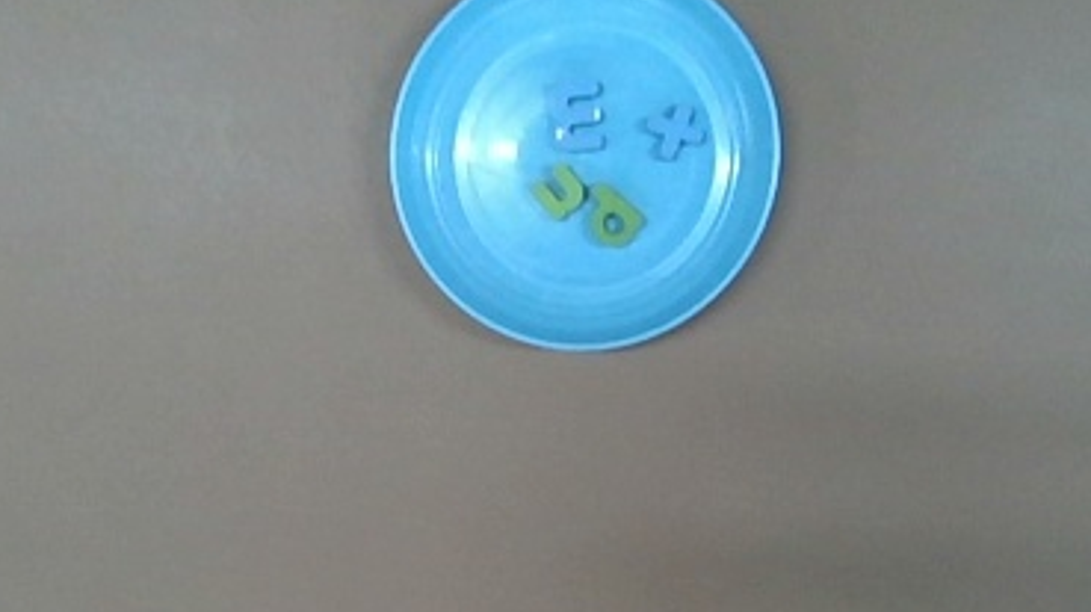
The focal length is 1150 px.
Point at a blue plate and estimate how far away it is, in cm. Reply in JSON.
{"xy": [586, 122], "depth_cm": 60.3}
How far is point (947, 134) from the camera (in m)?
0.594
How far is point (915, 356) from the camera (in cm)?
61.4
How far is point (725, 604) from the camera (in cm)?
64.3
